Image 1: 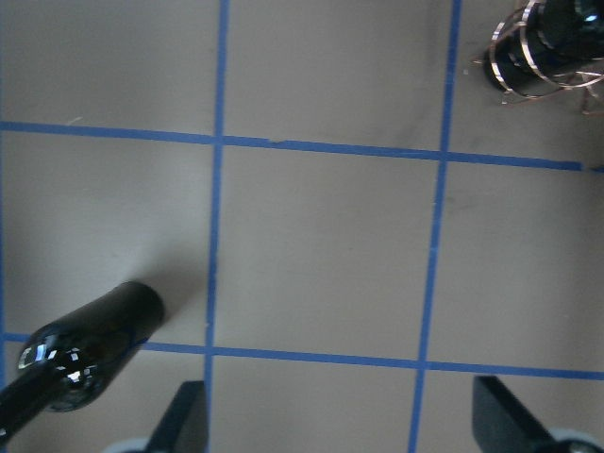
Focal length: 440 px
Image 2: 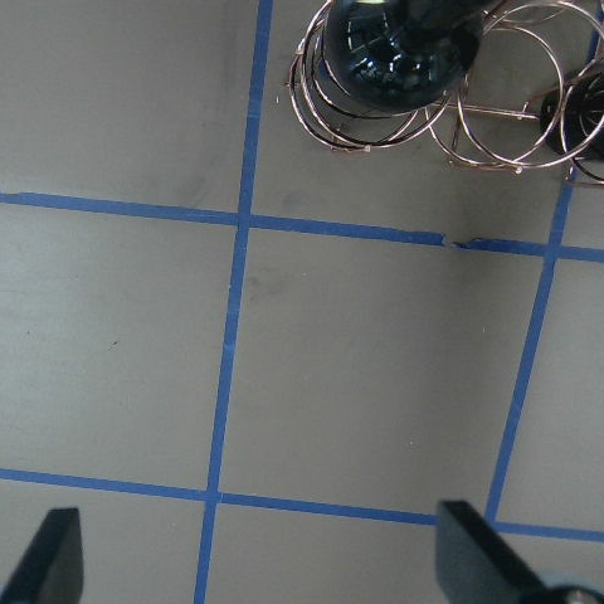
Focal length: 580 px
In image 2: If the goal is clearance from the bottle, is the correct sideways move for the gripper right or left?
left
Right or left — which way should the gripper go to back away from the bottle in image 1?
right
